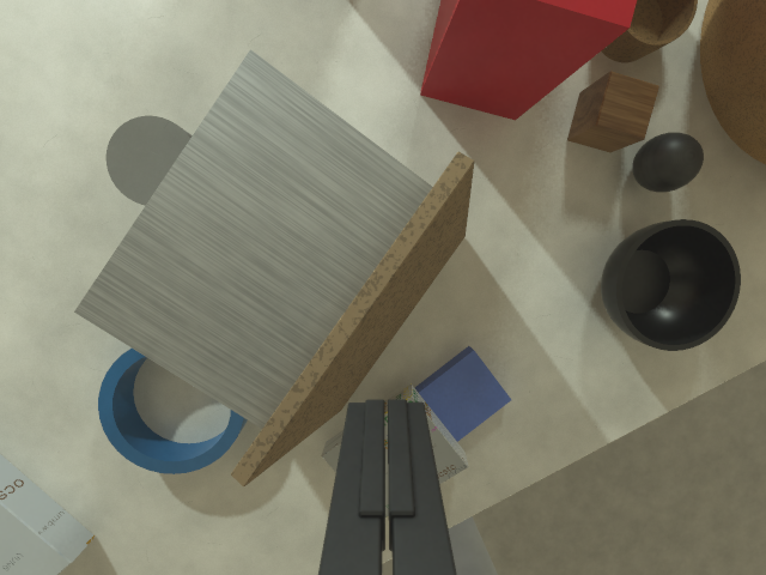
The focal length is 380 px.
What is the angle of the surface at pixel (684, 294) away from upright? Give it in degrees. 41°
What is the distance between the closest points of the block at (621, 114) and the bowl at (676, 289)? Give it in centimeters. 5.6 centimetres
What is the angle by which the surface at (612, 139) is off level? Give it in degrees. 90°
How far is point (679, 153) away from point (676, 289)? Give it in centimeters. 10.3 centimetres
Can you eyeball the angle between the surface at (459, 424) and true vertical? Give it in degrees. 90°
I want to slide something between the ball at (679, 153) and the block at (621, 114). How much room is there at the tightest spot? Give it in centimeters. 1.1 centimetres
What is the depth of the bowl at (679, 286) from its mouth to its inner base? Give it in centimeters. 3.5 centimetres
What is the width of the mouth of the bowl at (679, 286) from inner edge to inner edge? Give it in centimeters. 8.1 centimetres
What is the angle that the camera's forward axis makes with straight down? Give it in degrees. 7°
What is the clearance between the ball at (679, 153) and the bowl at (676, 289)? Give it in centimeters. 2.2 centimetres
